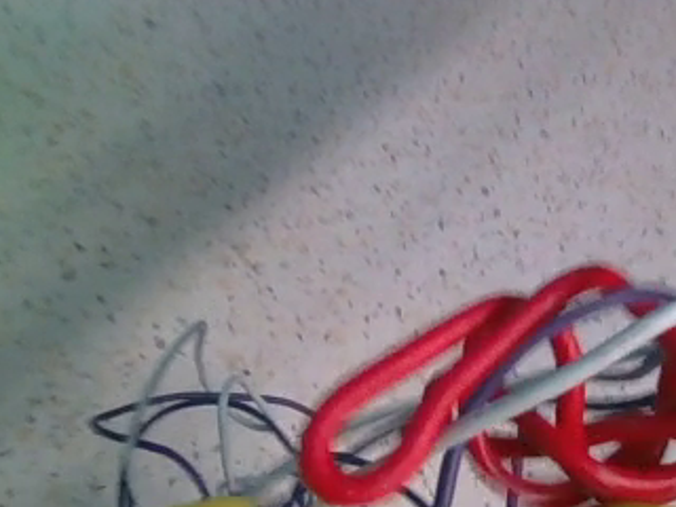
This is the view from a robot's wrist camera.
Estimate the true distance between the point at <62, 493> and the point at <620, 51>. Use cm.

Around 32.4 centimeters.

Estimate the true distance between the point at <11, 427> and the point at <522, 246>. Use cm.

Around 18.9 centimeters.

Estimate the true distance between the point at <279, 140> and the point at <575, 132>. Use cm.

Around 14.0 centimeters.

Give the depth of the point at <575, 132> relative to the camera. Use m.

0.361 meters.

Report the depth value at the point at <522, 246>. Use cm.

Roughly 31.8 centimeters.

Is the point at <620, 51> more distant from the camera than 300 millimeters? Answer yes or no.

yes

